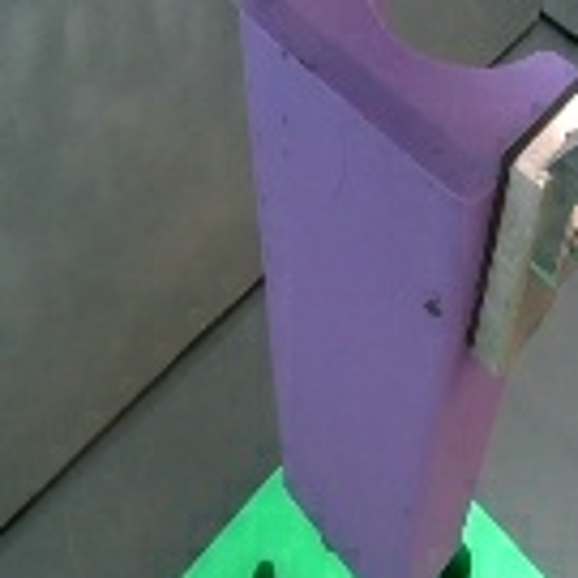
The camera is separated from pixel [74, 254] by 429 mm.
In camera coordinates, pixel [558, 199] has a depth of 112 mm.
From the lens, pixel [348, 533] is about 223 mm away.
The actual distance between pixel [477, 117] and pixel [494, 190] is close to 13 mm.
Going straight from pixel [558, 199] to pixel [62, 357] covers 369 mm.
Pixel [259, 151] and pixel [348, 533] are 109 mm apart.
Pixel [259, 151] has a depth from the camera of 162 mm.
